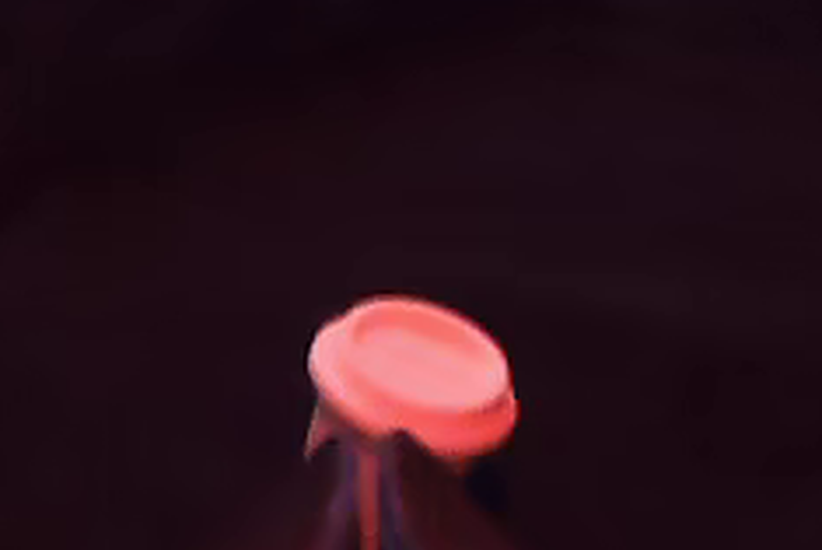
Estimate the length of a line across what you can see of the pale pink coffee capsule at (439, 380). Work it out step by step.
Physical size: about 3.6 cm
Opposite edges: (312, 342), (516, 404)
Size in the image = sqrt((516 - 312)^2 + (404 - 342)^2) = 213 px
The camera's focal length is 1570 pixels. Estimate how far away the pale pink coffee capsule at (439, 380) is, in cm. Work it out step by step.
Depth = focal length * physical size / size in the image = 1570 * 3.6 / 213 = 26.5 cm
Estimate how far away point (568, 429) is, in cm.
31.6
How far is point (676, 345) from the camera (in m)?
0.338
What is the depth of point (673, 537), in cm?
29.6
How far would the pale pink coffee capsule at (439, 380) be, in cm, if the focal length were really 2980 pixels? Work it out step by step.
Depth = focal length * physical size / size in the image = 2980 * 3.6 / 213 = 50.4 cm
